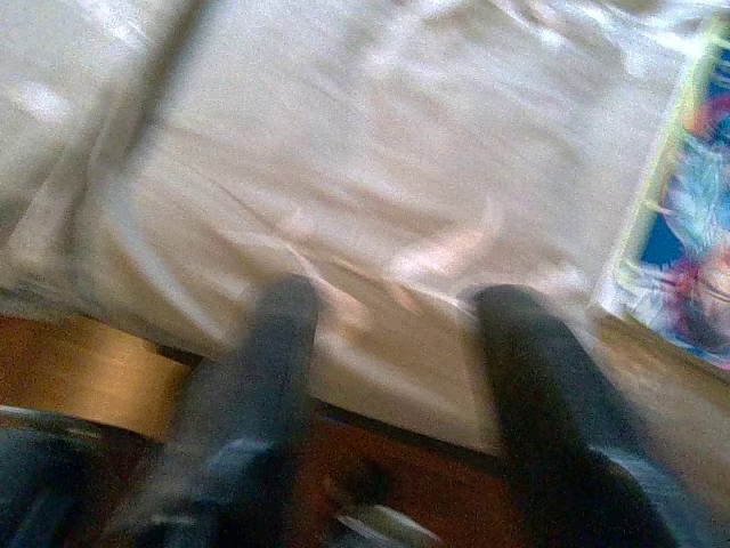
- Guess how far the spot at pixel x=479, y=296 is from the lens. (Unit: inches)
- Maybe 3.9 inches.
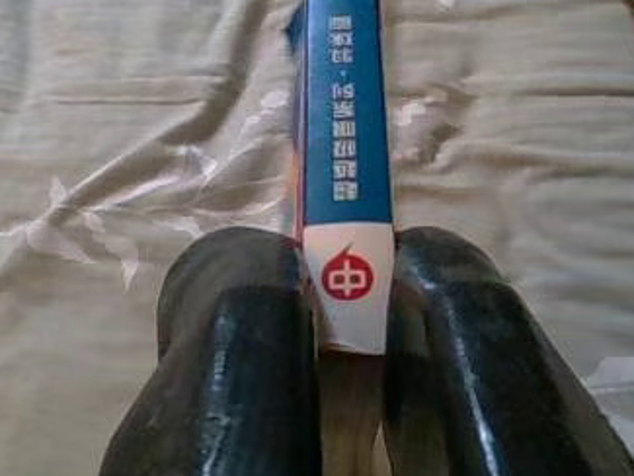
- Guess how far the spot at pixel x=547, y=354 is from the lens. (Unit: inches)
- Maybe 2.8 inches.
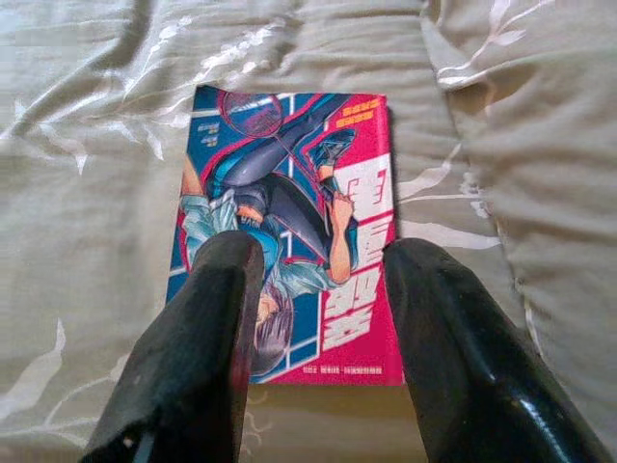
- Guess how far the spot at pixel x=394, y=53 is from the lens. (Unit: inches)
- Maybe 12.0 inches.
